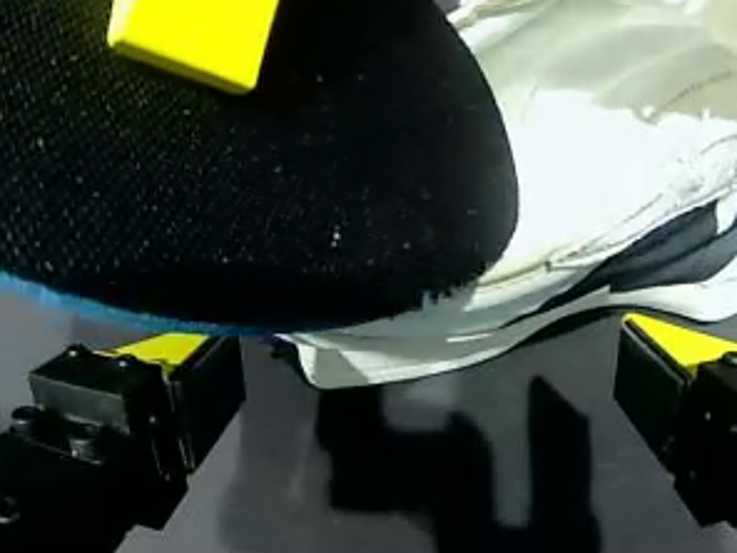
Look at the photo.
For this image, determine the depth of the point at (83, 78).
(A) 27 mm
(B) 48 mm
(B)
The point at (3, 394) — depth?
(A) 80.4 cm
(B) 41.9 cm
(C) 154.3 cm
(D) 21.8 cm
(D)
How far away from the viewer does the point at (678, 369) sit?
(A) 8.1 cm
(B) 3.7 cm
(A)
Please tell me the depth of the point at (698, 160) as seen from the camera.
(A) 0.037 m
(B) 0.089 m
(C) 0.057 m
(B)
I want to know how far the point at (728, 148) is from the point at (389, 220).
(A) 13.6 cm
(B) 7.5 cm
(B)
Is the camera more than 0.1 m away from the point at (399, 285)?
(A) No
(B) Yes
(A)
